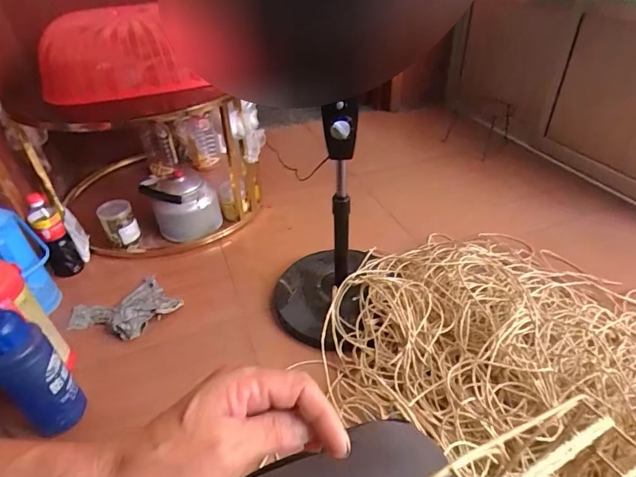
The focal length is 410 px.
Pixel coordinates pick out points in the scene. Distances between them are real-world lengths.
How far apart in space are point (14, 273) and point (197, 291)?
0.454 metres

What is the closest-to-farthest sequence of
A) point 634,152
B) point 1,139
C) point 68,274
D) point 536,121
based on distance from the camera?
1. point 1,139
2. point 68,274
3. point 634,152
4. point 536,121

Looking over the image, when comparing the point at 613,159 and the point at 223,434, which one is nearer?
the point at 223,434

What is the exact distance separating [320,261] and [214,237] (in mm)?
362

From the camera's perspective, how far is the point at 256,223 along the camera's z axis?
1.370 meters

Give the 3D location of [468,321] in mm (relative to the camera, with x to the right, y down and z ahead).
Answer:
(327, 180, 892)

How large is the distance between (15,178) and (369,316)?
38.08 inches

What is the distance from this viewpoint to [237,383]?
269mm

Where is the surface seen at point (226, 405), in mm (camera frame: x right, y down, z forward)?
(-59, 107, 262)

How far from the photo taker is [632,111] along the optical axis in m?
1.367

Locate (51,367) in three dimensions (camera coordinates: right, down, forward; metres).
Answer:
(-0.499, 0.242, 0.769)

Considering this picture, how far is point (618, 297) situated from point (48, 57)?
1.555 m

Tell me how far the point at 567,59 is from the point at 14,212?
5.720 ft

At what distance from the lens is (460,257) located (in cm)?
102.7

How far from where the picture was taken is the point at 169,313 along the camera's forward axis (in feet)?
3.484

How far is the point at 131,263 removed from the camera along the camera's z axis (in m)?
1.208

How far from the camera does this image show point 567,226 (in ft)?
4.655

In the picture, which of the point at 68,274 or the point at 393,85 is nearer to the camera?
the point at 68,274

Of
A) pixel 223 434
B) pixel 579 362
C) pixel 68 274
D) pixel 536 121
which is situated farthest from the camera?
pixel 536 121

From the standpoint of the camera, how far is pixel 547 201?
1.490 meters

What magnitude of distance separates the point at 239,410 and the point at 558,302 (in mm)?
981

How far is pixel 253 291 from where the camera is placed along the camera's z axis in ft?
3.780
